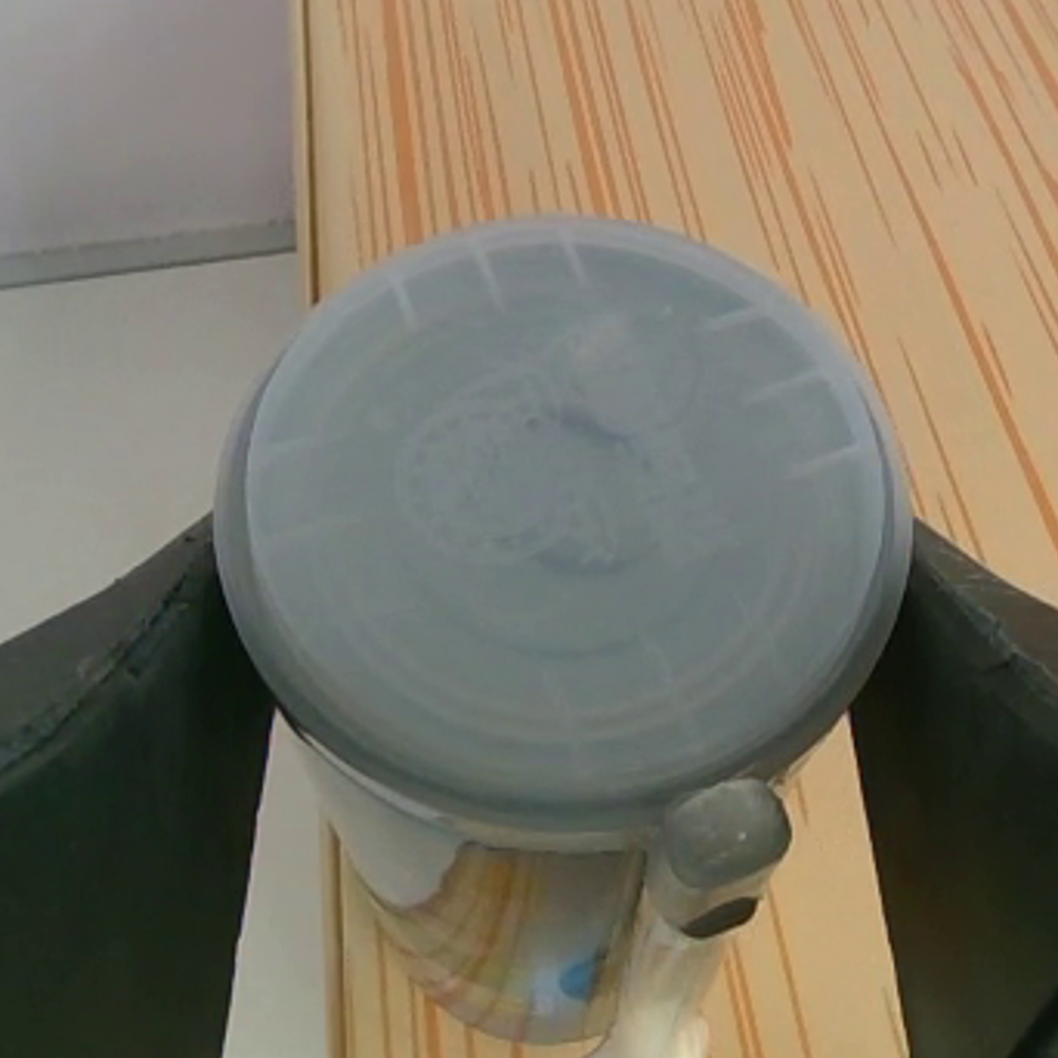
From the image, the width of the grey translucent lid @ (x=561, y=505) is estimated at 6 centimetres.
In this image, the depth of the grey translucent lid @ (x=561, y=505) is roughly 11 centimetres.
